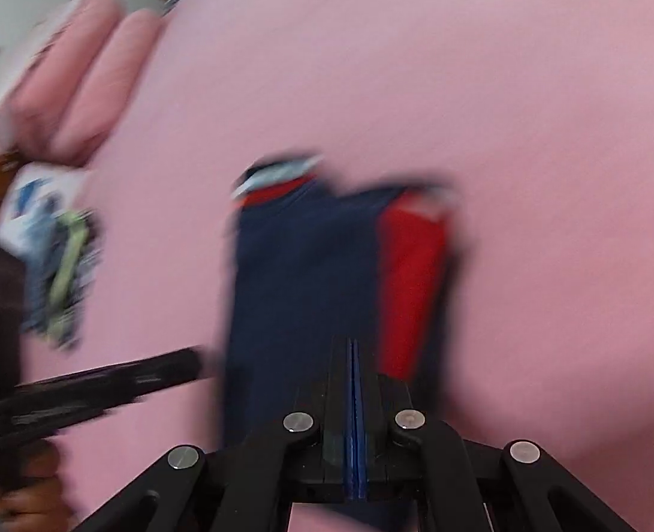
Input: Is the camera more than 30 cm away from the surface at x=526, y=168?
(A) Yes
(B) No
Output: (B)
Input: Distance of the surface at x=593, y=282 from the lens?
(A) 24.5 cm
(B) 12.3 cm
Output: (B)
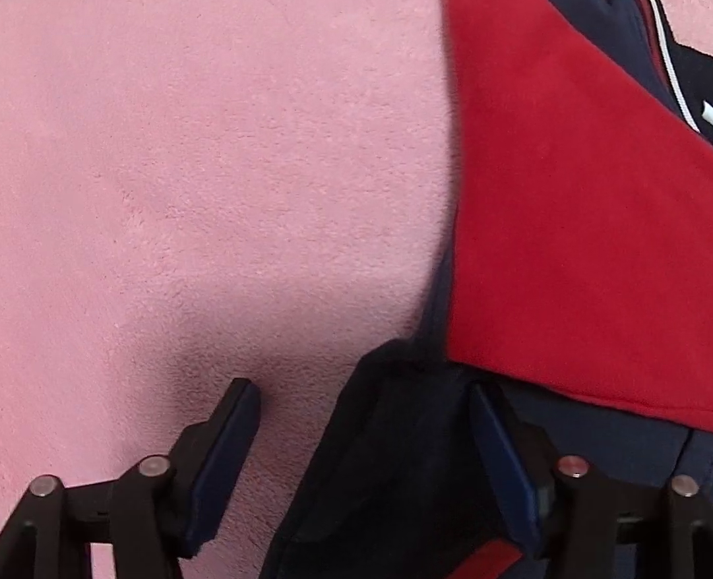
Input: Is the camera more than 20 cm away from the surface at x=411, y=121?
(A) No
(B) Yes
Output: (A)
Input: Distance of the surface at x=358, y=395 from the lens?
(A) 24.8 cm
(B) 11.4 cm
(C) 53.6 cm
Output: (B)
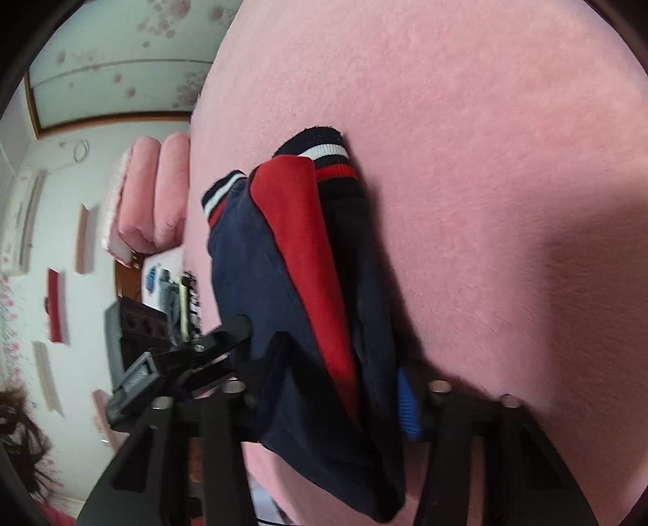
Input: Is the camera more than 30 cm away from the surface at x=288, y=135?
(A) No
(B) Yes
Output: (A)
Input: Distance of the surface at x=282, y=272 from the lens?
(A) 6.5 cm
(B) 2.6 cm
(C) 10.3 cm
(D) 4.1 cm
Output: (C)
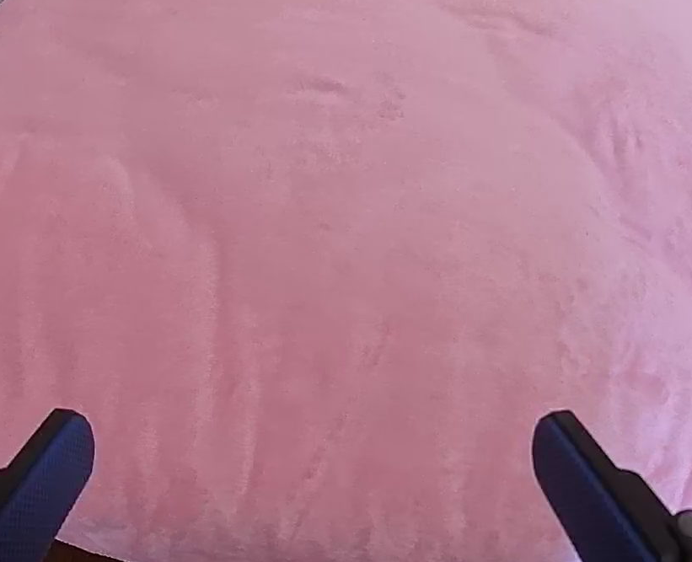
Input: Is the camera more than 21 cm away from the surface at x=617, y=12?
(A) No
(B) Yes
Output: (B)
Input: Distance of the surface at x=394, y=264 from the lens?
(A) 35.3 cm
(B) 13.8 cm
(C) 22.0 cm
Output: (A)
